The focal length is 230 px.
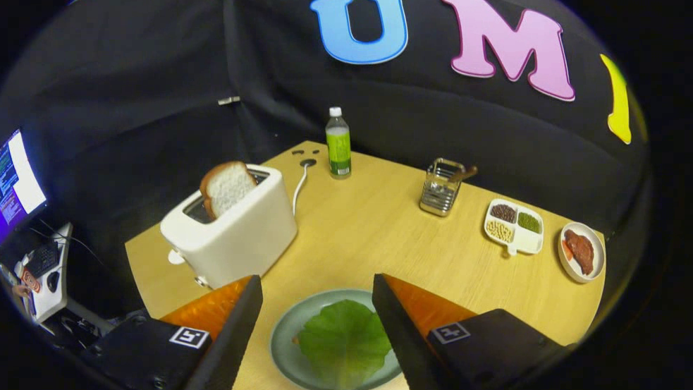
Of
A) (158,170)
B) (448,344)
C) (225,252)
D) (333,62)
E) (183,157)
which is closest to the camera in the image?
(448,344)

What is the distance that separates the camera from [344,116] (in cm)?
72.6

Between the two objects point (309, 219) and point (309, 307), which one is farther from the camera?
point (309, 219)

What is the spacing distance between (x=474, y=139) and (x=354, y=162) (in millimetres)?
364

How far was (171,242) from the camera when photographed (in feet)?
0.752

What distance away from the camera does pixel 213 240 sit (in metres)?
0.241

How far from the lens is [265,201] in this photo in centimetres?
31.7

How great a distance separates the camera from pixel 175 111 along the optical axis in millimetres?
647

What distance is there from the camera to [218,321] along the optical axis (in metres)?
0.078

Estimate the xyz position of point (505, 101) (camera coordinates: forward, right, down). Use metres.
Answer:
(0.428, 0.408, -0.257)

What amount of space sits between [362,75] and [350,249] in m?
0.551

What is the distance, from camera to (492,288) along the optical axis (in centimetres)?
30.0

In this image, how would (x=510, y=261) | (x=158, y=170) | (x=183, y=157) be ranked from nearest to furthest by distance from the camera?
1. (x=510, y=261)
2. (x=158, y=170)
3. (x=183, y=157)

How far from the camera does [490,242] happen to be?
15.16 inches

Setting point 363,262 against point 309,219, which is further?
point 309,219

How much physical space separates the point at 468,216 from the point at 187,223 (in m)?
0.517

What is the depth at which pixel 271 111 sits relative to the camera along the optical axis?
85.4 centimetres

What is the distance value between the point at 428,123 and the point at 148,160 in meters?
0.977

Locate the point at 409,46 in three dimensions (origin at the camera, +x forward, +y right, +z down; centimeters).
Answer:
(47.2, 18.0, -44.0)

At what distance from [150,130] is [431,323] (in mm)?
971

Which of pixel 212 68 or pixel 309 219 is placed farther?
pixel 212 68

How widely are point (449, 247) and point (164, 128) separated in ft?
3.249

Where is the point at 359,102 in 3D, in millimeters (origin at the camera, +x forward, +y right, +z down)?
(666, 46, -328)
